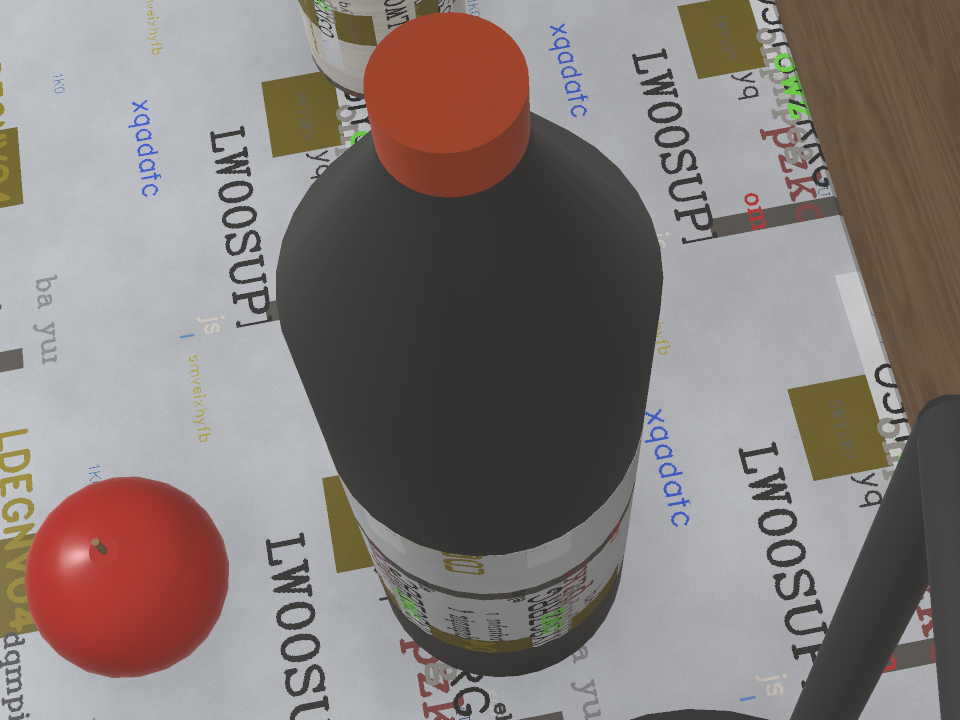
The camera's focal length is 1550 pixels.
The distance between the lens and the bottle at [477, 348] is 32 cm.
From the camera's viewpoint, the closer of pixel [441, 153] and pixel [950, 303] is pixel [441, 153].
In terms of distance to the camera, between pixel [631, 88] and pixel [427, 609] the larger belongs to pixel [631, 88].
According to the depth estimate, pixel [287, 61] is 65 cm from the camera.
